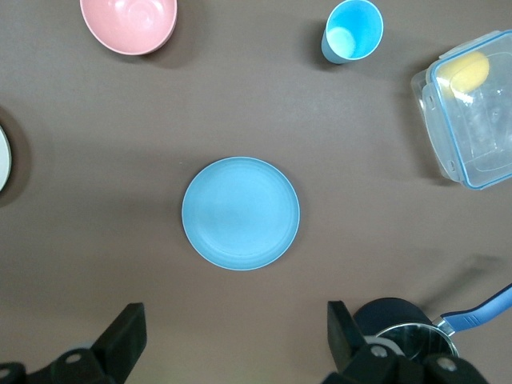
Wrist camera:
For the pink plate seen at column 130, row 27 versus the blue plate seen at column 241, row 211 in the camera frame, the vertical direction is up.
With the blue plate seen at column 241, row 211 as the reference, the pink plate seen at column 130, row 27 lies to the left in the picture.
